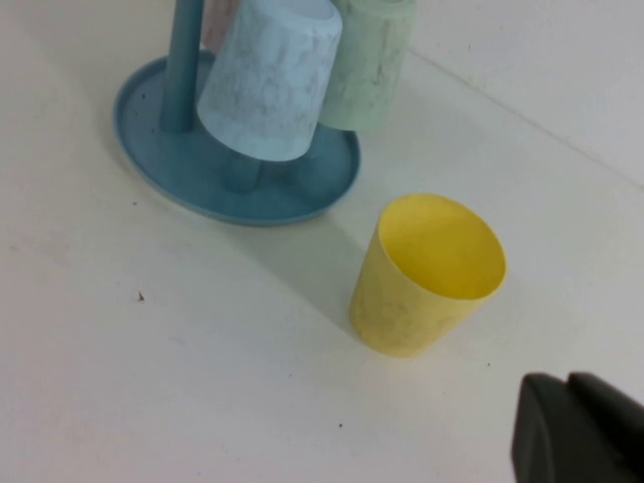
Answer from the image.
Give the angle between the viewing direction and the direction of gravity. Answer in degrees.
43°.
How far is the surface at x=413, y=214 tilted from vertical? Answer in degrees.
11°.
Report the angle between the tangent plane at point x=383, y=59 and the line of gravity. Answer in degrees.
6°.
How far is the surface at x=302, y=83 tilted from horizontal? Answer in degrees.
80°.
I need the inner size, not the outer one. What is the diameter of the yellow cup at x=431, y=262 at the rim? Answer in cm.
7.3cm.
